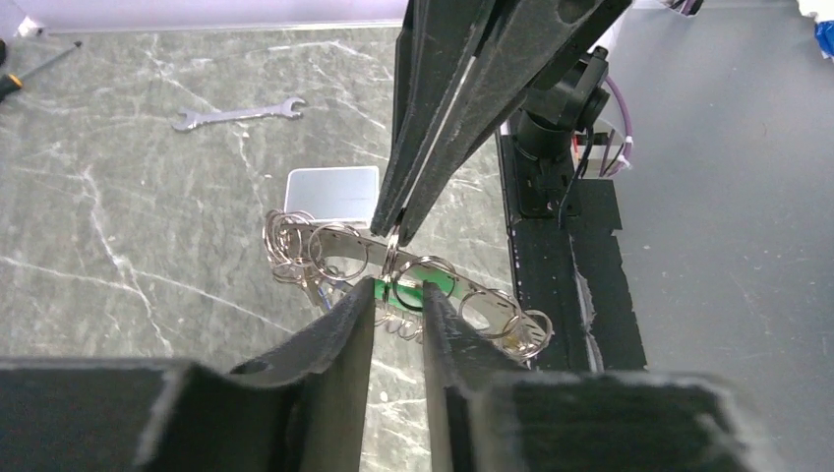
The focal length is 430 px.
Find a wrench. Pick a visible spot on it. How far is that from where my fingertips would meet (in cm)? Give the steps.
Where the fingertips would meet: pixel (398, 288), depth ≈ 14.9 cm
Wrench: pixel (195, 120), depth ≈ 55.0 cm
Forward = object depth - fingertip depth = 55.0 - 14.9 = 40.1 cm
Right of the fingertips ≈ -28.2 cm
Down from the fingertips ≈ -17.2 cm
Total distance = √(forward² + right² + down²) = √(40.1² + (-28.2)² + (-17.2)²) = 52.0 cm
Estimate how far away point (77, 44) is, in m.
0.619
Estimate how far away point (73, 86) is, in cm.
58.4
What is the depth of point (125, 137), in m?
0.543
